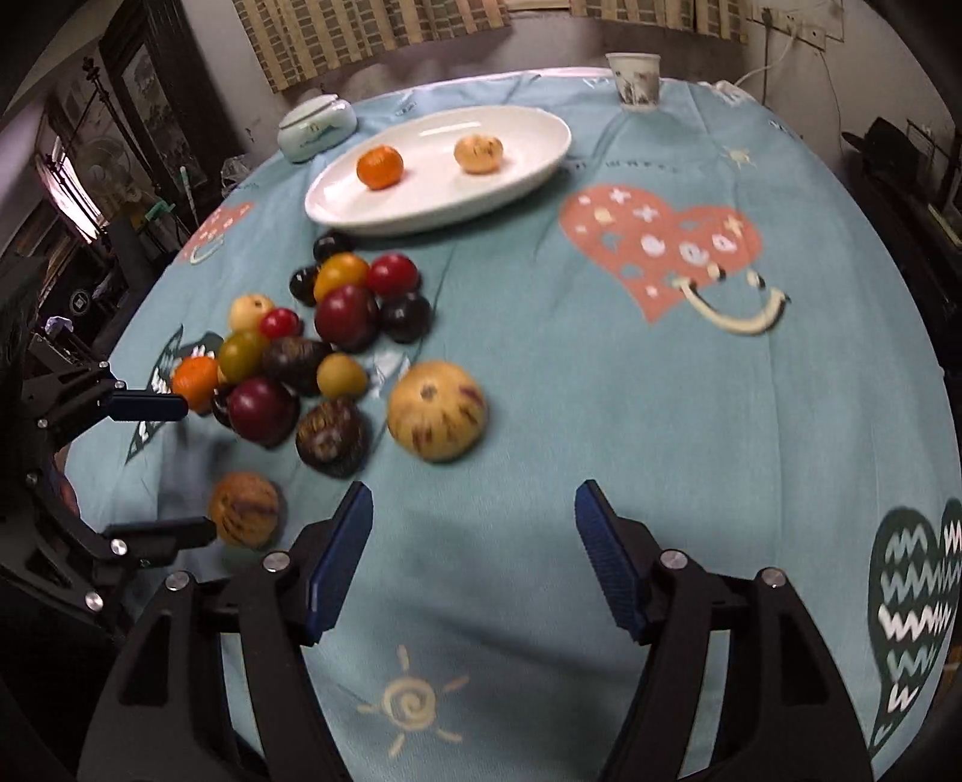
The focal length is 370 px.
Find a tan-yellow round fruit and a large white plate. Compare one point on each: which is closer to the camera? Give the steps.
Tan-yellow round fruit: pixel (436, 405), depth: about 15.4 cm
Large white plate: pixel (436, 193), depth: about 28.9 cm
Comparison: 15.4 < 28.9
Answer: tan-yellow round fruit
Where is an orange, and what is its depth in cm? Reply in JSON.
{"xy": [379, 166], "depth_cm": 29.3}
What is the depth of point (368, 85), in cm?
92.0
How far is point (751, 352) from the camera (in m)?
0.161
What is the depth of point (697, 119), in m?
0.306
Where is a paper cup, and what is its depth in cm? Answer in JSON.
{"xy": [632, 93], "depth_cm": 31.9}
